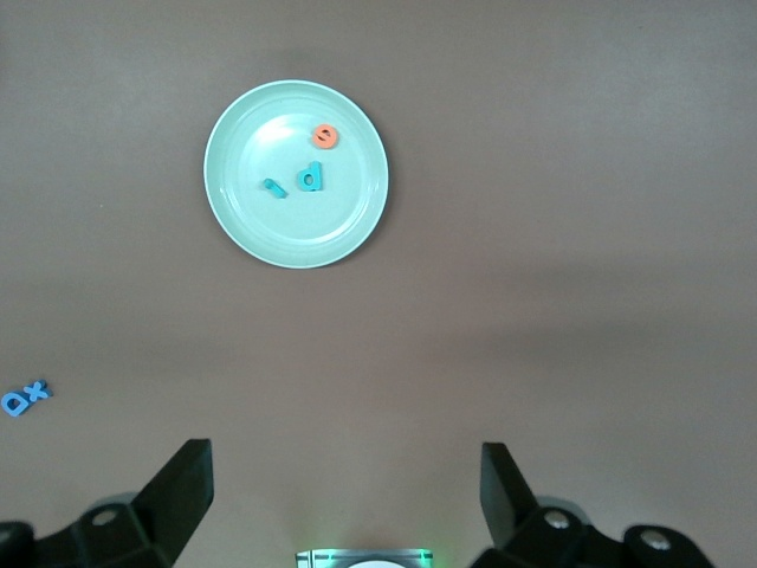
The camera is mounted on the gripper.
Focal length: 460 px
The round pale mint-green plate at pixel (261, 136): how far in front of the fingers, along the direction the hand points (mm)? Return JSON.
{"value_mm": 363}
Relative to the gripper, how far over to the left or right is the round pale mint-green plate (mm)? Return JSON. Positive means right.
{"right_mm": -117}
How far do you have to raise or lower the gripper, in its own frame, to point straight at the round pale mint-green plate (mm)? Return JSON. Positive means up.
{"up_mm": 183}
